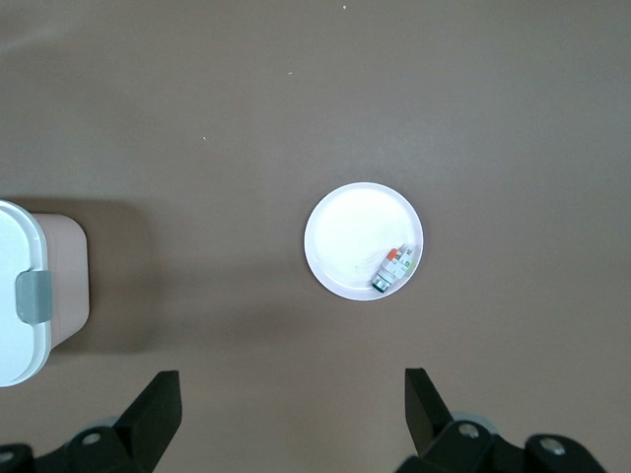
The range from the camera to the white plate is 60.3 cm.
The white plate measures 18.5 cm across.
